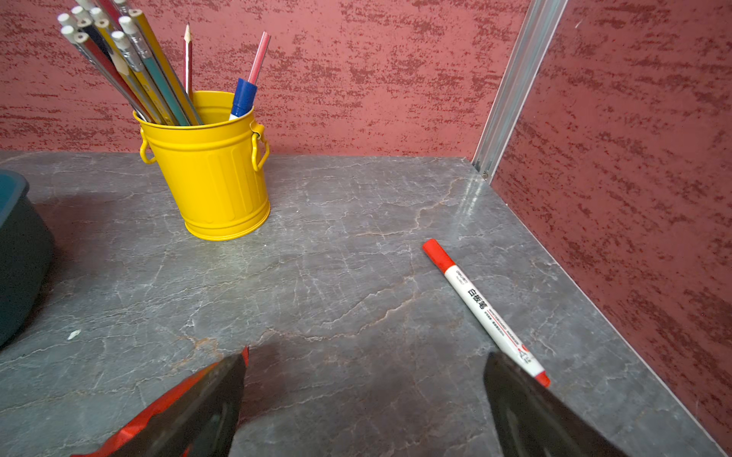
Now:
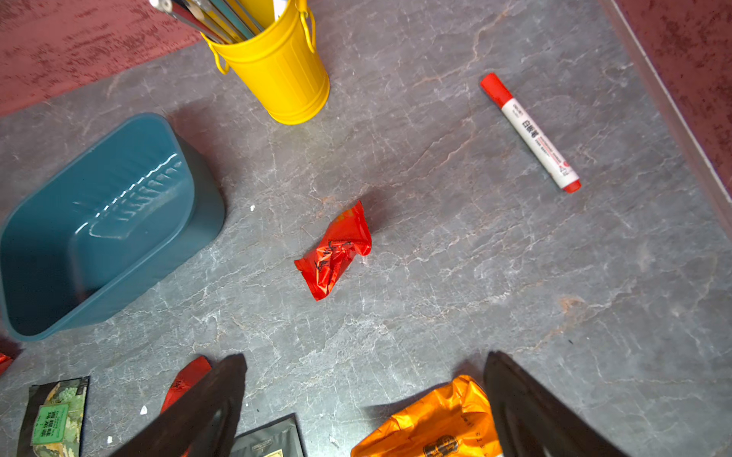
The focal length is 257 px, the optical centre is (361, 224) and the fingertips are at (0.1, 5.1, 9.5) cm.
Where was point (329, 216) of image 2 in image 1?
[194, 370]
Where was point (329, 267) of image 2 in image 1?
out of view
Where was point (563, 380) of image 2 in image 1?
out of view
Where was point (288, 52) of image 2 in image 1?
[225, 157]
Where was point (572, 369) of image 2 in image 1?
out of view
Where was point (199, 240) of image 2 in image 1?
out of view
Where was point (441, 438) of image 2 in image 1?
out of view
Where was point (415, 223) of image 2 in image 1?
[328, 407]
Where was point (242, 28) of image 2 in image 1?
[178, 114]
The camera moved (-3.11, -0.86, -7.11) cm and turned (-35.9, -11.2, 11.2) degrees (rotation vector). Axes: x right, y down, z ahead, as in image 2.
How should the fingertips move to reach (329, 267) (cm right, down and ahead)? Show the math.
Match in image 1: out of view, so can't triangulate
Depth ≈ 25.7 cm
Right of the camera ≈ -3.1 cm
Down from the camera ≈ 4.1 cm
Offset = (right, down, depth) - fingertips = (-3.1, 4.1, 25.7) - (0.1, 5.1, 9.5) = (-3.2, -1.0, 16.2) cm
Between the fingers? no
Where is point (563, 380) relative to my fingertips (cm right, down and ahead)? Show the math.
Match in image 1: out of view, so can't triangulate
Depth ≈ 22.3 cm
Right of the camera ≈ 17.6 cm
Down from the camera ≈ 12.7 cm
Offset = (right, down, depth) - fingertips = (17.6, 12.7, 22.3) - (0.1, 5.1, 9.5) = (17.5, 7.6, 12.8) cm
Between the fingers? no
